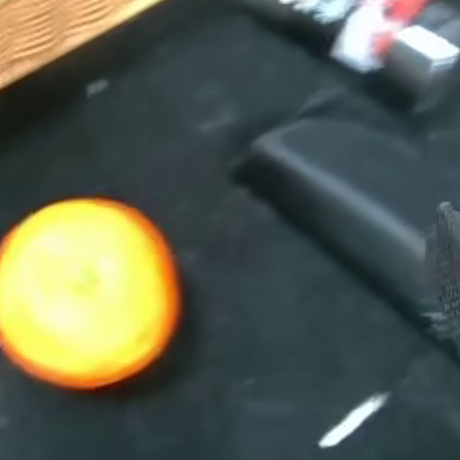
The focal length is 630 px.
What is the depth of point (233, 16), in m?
0.332
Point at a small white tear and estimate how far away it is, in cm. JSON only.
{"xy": [375, 404], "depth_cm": 28.6}
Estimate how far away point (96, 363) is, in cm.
23.1
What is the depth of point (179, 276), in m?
0.291
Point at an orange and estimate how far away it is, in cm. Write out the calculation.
Location: (82, 282)
Edge pixels: (82, 200), (82, 387)
Size in pixels = 387 - 200 = 187 px
True size: about 7.2 cm
Depth = focal length * true size / size in pixels = 630 * 7.2 / 187 = 24.3 cm
